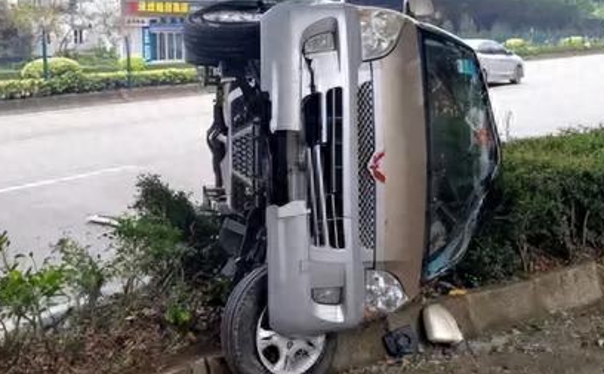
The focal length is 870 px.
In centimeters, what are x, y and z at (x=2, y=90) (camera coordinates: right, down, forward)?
(-734, -236, 2129)

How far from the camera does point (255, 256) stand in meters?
3.92

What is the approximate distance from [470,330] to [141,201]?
184 cm

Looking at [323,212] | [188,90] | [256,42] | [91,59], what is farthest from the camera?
[91,59]

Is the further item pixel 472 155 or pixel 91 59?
pixel 91 59

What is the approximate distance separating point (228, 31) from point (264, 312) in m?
1.41

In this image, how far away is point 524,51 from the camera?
146 ft

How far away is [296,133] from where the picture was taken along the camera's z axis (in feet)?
11.3

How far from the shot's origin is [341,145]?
3481 mm

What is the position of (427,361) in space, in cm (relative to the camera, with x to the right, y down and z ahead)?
(60, 84, 420)

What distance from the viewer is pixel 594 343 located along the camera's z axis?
4.45 m

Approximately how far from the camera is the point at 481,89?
459 cm

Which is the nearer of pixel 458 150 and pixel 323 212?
pixel 323 212

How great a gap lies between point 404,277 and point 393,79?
2.83 ft

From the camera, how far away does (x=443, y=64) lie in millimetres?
4084

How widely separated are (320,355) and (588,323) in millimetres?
1766

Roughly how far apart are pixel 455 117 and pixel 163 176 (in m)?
6.52

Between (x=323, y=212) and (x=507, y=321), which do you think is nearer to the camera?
(x=323, y=212)

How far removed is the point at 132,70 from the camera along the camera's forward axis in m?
25.7

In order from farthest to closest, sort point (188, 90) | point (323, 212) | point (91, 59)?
point (91, 59) > point (188, 90) > point (323, 212)

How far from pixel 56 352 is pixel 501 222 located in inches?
103

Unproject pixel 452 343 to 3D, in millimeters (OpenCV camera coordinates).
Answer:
(753, 786, 4358)

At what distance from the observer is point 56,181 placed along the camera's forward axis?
33.2ft
